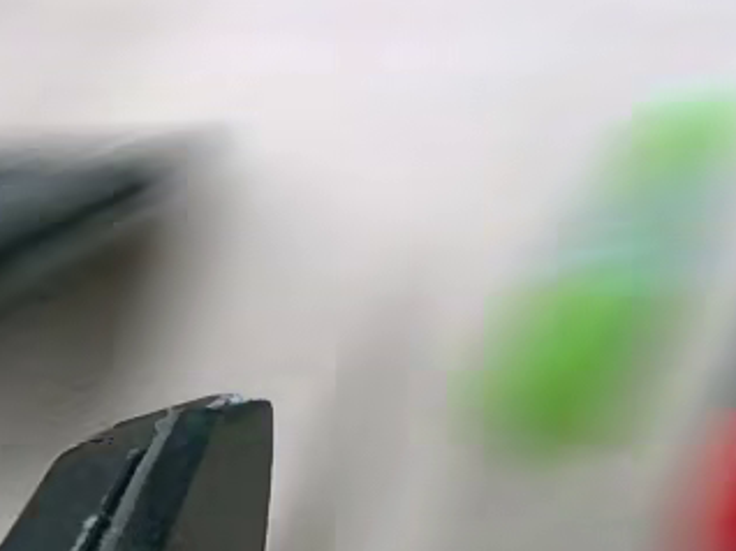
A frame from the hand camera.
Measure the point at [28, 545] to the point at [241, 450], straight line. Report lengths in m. Around 0.025 meters.
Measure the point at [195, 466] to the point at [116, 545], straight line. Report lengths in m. Around 0.011 meters.
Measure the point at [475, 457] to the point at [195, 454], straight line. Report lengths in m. Around 0.094 meters.
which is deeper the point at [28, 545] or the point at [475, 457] The point at [475, 457].
